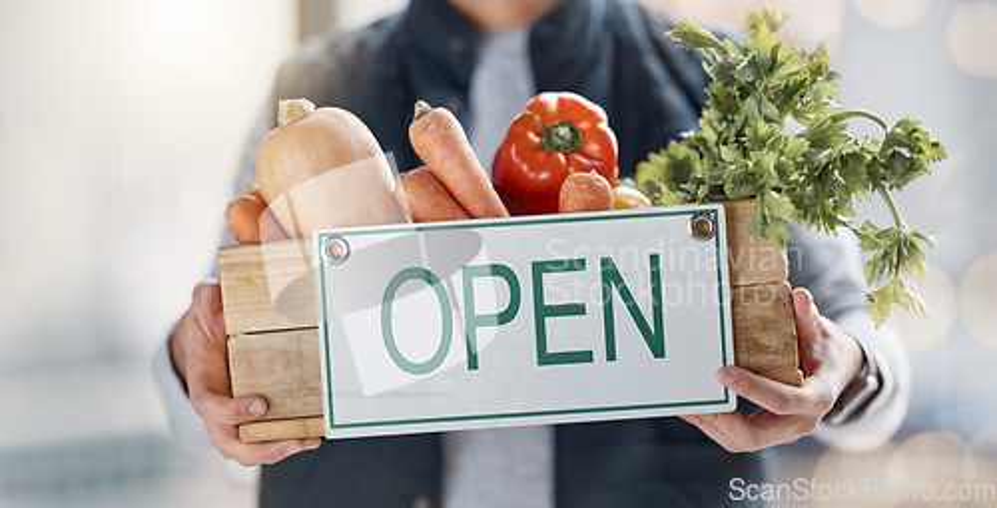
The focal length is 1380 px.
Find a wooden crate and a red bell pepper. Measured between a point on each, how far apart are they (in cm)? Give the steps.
Wooden crate: at (298, 353), depth ≈ 96.9 cm
Red bell pepper: at (553, 150), depth ≈ 100.9 cm
Offset across the image ≈ 23.3 cm
Depth offset = 100.9 − 96.9 = 4.0 cm
Total distance = √(offset across the image² + depth offset²) = √(23.3² + 4.0²) = 23.6 cm
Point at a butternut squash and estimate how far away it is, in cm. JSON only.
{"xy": [324, 172], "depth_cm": 95.7}
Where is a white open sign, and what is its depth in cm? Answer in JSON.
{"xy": [525, 321], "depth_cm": 96.5}
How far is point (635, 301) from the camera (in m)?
0.965
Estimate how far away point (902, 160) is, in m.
0.955
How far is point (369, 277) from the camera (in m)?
0.961
